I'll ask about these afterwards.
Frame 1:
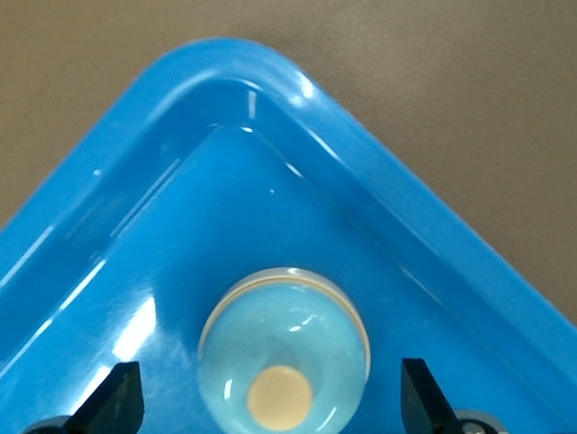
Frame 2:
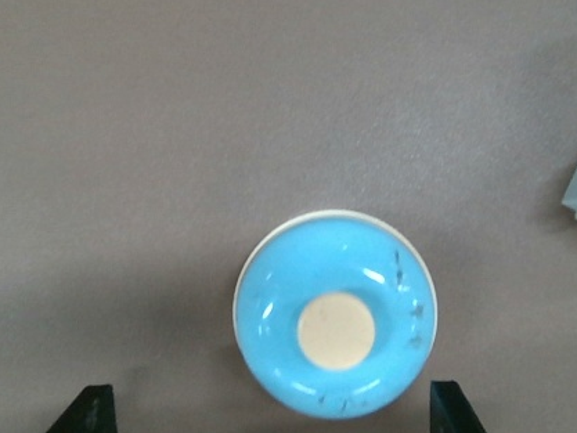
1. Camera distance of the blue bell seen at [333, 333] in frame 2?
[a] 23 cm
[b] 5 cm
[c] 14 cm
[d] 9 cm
c
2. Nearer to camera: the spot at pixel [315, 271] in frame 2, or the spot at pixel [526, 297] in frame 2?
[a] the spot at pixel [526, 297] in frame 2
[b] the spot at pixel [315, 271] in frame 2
b
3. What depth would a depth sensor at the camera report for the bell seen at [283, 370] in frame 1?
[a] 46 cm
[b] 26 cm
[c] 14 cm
c
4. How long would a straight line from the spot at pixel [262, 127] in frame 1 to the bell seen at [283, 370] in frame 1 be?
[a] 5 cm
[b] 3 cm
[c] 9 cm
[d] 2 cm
c
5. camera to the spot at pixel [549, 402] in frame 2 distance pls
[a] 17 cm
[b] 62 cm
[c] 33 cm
a
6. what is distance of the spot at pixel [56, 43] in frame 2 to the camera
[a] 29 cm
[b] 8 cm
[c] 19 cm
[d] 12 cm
c
